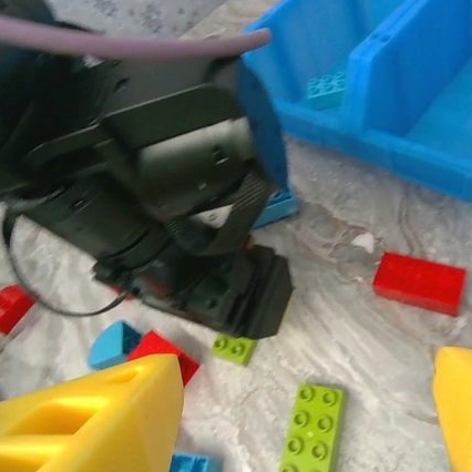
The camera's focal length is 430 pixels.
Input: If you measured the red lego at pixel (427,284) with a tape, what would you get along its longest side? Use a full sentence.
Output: The estimate for the length of the red lego at pixel (427,284) is 6.2 centimetres.
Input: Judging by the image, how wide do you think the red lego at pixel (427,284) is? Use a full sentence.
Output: The span of the red lego at pixel (427,284) from edge to edge is 3.4 centimetres.
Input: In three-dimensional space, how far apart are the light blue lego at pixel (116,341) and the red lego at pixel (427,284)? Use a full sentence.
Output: From the light blue lego at pixel (116,341) to the red lego at pixel (427,284) it is 24.7 centimetres.
